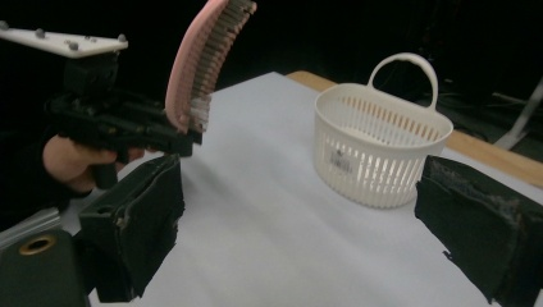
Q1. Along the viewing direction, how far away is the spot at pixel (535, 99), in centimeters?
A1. Roughly 132.1 cm from the viewpoint.

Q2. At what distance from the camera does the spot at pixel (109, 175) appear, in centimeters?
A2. About 30.9 cm from the camera.

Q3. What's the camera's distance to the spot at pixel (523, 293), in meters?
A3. The camera is 0.062 m from the spot at pixel (523, 293).

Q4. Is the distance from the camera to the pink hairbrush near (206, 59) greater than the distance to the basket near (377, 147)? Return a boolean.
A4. false

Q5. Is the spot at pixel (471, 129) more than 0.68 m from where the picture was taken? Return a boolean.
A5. true

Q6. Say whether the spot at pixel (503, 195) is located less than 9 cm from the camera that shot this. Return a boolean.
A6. true

